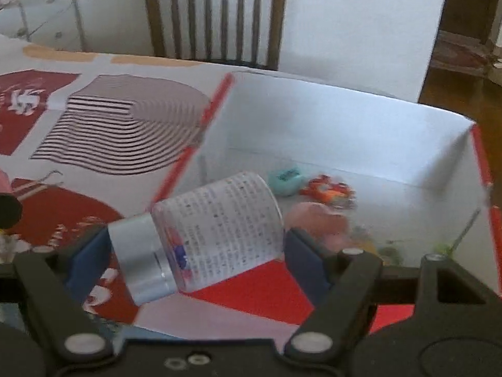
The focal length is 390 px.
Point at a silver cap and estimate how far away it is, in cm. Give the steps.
Pixel: (135, 237)
Edges: (128, 218), (156, 299)
Span in pixels = √((156 - 128)² + (299 - 218)²) = 86 px
True span ≈ 3.1 cm
Distance = focal length × true span / span in pixels = 390 × 3.1 / 86 = 14.1 cm
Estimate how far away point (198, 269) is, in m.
0.131
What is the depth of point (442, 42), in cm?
230.5
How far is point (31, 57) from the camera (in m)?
0.709
